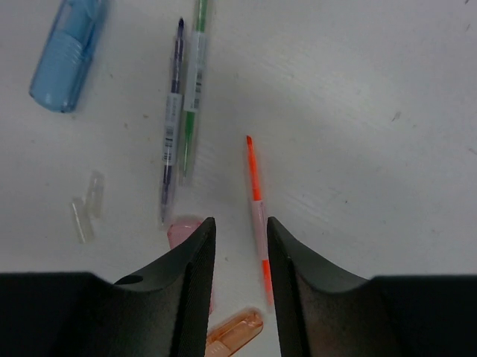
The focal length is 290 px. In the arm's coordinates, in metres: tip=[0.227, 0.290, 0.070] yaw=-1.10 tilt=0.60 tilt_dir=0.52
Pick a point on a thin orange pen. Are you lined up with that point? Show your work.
Thin orange pen: at (256, 193)
Spot straight below the gripper: (246, 183)
Offset right in the picture: about 0.007 m
Offset up in the picture: about -0.007 m
Picture right, in the arm's axes = (cos(yaw), sin(yaw)) = (cos(-1.10), sin(-1.10)) = (0.454, -0.891)
Picture up, in the arm's axes = (-sin(yaw), cos(yaw)) = (0.891, 0.454)
Move = offset right * picture right + offset up * picture up = 0.007 * (0.454, -0.891) + (-0.007) * (0.891, 0.454) = (-0.003, -0.009) m
Goal = tip + move = (0.227, 0.290) + (-0.003, -0.009) = (0.224, 0.281) m
Length of the move = sqrt((-0.003)^2 + (-0.009)^2) = 0.009 m
Lined up (within 0.02 m)? 0.009 < 0.02, so yes
